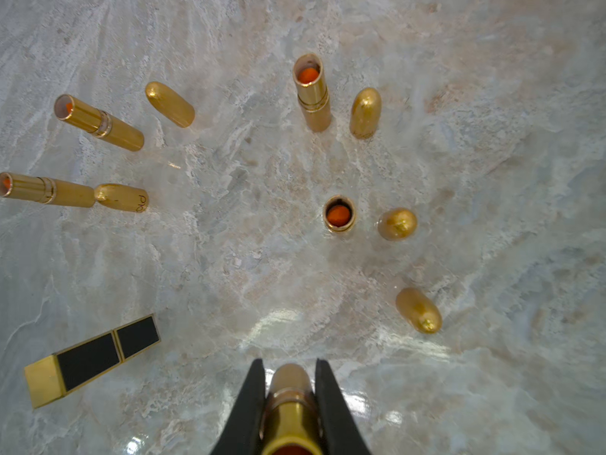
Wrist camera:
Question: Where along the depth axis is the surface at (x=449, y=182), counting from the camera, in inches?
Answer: 7.0 inches

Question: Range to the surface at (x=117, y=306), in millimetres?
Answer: 213 millimetres

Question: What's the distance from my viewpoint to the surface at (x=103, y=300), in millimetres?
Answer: 215 millimetres

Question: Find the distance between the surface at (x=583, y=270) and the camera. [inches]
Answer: 6.4 inches

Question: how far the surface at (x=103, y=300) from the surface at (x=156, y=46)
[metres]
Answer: 0.211 metres

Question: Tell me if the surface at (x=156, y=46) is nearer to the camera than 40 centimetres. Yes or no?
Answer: Yes

